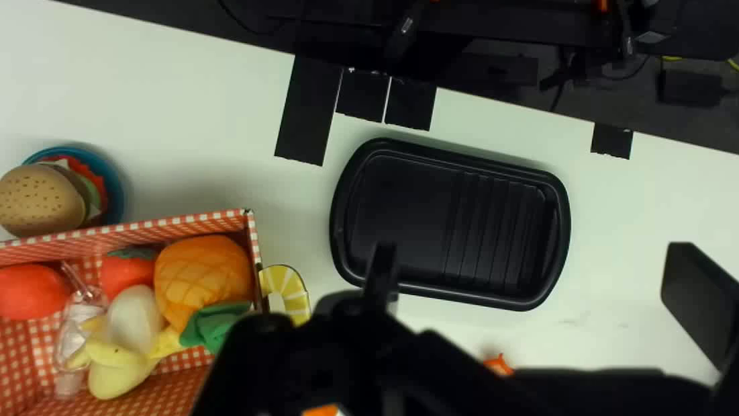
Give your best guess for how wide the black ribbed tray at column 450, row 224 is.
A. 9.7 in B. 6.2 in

B

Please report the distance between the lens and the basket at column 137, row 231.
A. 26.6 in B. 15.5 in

B

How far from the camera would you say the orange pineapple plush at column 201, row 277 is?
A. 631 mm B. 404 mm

B

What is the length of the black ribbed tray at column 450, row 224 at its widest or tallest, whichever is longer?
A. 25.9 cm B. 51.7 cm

A

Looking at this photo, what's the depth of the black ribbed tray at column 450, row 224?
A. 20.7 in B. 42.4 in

A

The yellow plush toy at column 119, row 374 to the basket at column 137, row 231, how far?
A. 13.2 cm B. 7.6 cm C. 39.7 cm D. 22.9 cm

A

